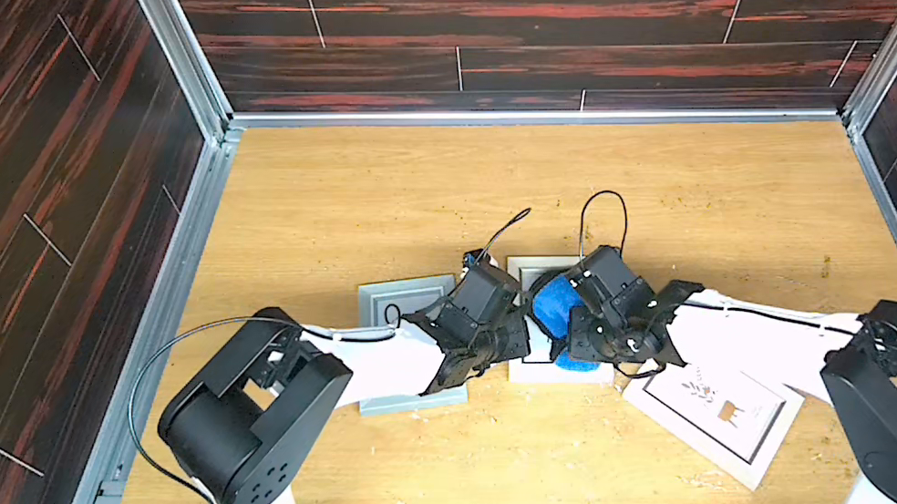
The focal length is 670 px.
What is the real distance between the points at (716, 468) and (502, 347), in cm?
30.9
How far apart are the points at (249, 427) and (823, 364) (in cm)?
42.0
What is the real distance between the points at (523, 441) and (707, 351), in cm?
34.7
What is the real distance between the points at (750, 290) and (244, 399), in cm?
75.8
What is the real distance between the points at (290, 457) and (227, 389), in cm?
6.7
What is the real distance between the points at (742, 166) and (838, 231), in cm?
18.4
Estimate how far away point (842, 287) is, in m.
1.018
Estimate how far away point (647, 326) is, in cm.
66.0
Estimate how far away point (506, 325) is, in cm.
85.4
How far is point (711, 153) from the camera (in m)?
1.183
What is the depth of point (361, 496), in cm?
83.5
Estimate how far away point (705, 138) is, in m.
1.209
